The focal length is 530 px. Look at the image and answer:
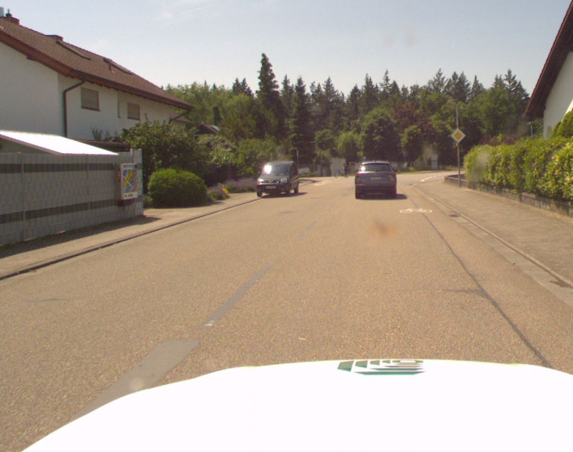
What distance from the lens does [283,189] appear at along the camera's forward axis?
26.2 meters

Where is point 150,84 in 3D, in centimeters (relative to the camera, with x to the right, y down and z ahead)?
(-800, -858, 3309)

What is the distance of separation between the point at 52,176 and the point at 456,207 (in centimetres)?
1121

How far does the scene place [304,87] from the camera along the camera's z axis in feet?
236

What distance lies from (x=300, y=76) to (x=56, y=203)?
62.0 m

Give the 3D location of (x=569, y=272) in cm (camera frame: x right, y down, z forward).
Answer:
(379, 63, 662)

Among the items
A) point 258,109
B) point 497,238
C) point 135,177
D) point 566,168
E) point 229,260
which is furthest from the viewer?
point 258,109

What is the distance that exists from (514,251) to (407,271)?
2.45m

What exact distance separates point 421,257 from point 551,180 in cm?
617

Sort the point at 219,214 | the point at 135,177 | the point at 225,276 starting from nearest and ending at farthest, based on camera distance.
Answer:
the point at 225,276 → the point at 135,177 → the point at 219,214

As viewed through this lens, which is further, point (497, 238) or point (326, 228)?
point (326, 228)

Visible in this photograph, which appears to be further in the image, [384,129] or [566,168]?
[384,129]

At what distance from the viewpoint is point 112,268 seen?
9107mm

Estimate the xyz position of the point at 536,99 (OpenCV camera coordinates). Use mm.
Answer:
(12314, -6031, 23732)

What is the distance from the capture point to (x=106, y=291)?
731cm

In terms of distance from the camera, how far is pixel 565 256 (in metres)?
7.57

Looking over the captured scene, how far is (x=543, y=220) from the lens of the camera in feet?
38.1

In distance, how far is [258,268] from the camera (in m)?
8.01

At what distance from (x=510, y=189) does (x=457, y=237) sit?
8.52m

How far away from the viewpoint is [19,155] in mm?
12135

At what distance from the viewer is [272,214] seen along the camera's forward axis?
16.8 meters

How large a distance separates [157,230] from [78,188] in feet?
7.21

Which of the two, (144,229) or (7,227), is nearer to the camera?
(7,227)
